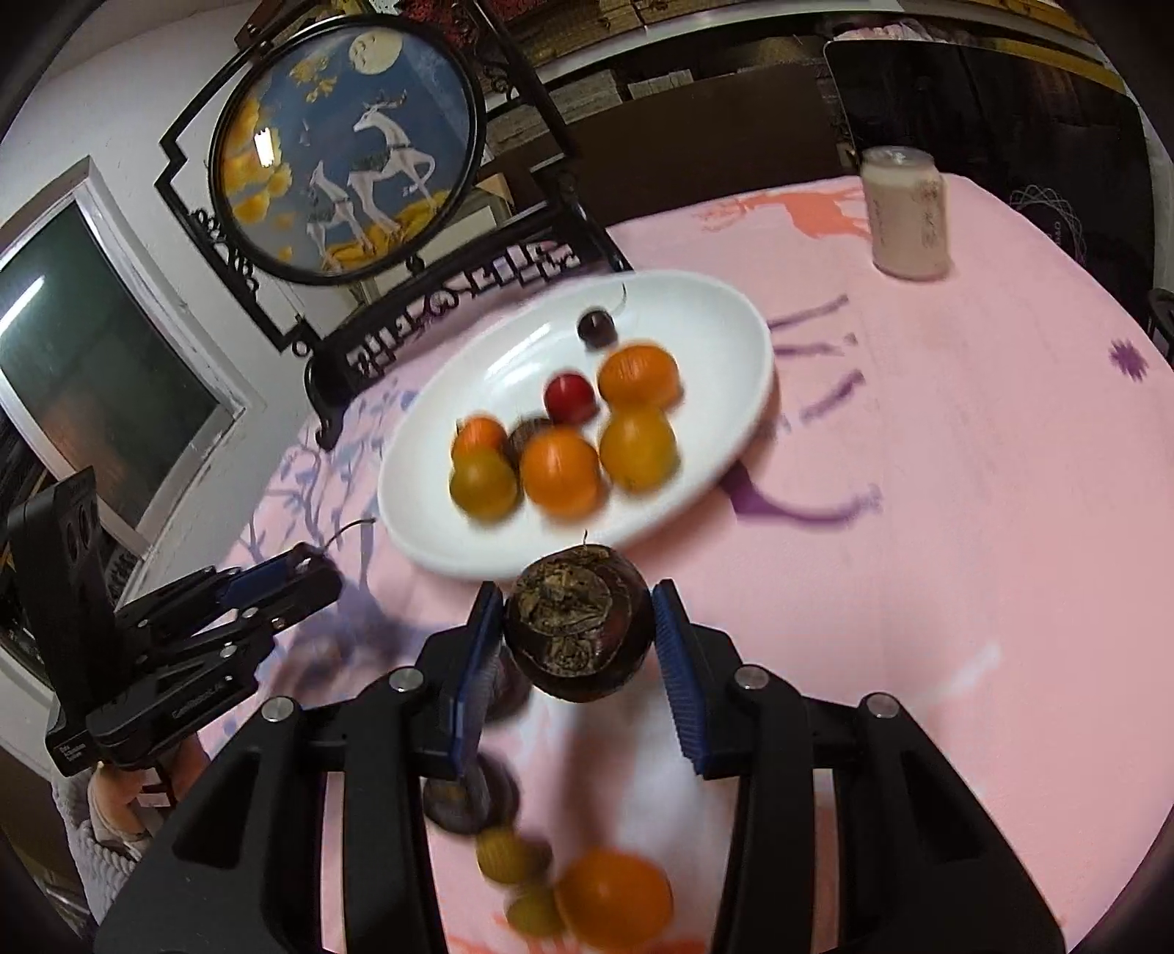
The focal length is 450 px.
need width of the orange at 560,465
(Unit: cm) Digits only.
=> 3.5
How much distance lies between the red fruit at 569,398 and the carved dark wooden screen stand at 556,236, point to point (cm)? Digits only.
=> 26.2
